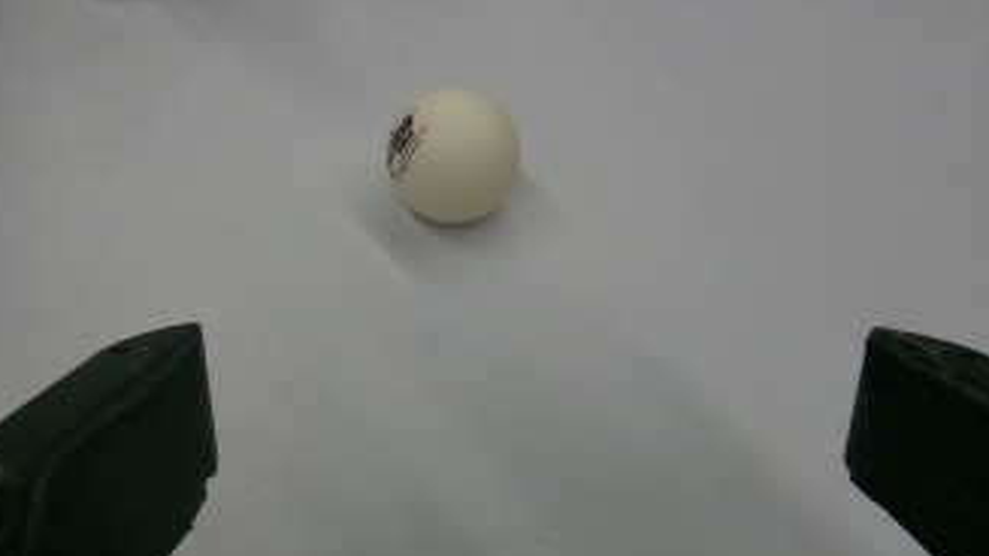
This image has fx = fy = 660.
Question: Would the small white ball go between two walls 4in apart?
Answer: Yes

